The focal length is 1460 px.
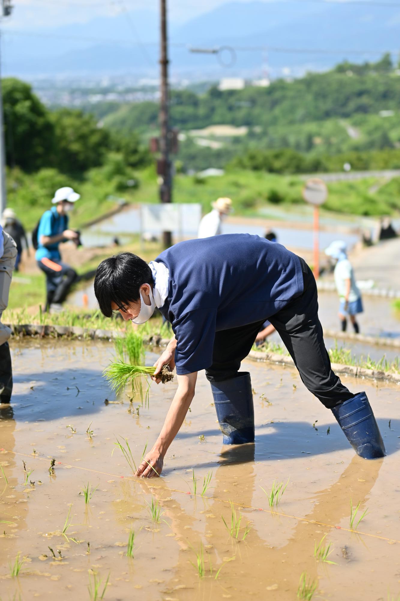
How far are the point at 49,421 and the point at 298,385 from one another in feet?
8.39

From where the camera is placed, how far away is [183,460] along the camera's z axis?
28.6ft

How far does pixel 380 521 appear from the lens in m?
7.14

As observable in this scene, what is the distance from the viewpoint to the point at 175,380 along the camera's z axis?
1201cm

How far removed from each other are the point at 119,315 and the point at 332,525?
10191mm

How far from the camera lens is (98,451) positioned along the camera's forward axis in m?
8.98

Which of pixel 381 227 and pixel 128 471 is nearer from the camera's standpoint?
pixel 128 471

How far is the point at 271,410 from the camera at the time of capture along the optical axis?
1057 cm

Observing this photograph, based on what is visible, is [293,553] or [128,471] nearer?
[293,553]

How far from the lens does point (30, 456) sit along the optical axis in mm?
8844

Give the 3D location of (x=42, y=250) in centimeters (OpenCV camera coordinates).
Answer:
(-191, -60, 1767)

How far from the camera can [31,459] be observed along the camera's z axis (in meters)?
8.73

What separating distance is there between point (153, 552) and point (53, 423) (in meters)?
3.48

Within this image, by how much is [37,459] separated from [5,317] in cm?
704

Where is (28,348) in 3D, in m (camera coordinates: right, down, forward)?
(-1.64, 0.46, 13.98)

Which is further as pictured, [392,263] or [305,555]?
[392,263]

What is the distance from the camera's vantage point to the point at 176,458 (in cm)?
875

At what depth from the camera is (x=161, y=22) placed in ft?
143

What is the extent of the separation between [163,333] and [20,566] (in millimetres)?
8377

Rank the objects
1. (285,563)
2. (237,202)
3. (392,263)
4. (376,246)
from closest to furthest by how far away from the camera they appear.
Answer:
(285,563)
(392,263)
(376,246)
(237,202)

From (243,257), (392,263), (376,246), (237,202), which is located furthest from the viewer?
(237,202)

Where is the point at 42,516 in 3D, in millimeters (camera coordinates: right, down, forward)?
(-785, 1078, 7273)

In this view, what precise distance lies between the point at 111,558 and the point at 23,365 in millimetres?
6497
